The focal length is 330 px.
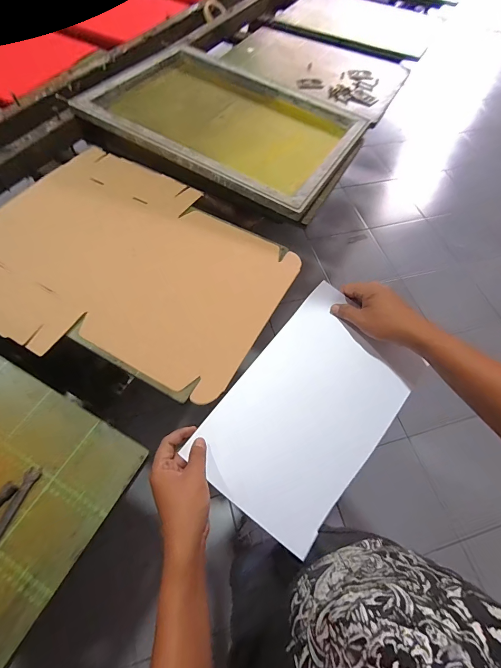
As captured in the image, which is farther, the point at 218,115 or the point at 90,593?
the point at 90,593

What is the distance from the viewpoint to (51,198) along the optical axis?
0.749 meters

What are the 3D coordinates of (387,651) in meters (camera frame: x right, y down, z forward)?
(0.099, 0.230, 0.241)

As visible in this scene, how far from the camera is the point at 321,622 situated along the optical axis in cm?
29.2

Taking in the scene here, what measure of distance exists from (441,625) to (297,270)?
1.841 ft

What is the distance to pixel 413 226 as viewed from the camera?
6.896 feet

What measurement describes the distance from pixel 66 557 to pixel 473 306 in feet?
7.036

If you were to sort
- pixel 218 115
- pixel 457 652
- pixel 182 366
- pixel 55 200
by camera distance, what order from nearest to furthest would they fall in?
pixel 457 652, pixel 182 366, pixel 55 200, pixel 218 115

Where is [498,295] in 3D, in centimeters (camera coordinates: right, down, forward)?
(132.4, -20.7, 178.4)

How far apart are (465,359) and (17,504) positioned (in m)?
0.618

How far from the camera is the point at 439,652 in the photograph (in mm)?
240

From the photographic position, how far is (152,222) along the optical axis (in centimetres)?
75.2

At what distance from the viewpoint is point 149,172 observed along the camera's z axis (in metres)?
0.819

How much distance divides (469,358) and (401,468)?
1.206 m

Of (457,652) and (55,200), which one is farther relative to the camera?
(55,200)

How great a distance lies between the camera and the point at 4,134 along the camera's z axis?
833 mm

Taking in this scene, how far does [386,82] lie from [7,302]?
127.7 cm

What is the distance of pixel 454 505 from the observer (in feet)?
4.249

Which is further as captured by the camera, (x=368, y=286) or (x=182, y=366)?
(x=182, y=366)

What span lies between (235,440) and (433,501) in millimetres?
1266

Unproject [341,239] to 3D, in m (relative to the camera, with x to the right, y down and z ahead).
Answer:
(0.577, -0.597, 2.115)

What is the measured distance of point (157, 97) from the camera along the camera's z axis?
2.974 feet

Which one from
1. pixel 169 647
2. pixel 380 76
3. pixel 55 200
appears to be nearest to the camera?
pixel 169 647
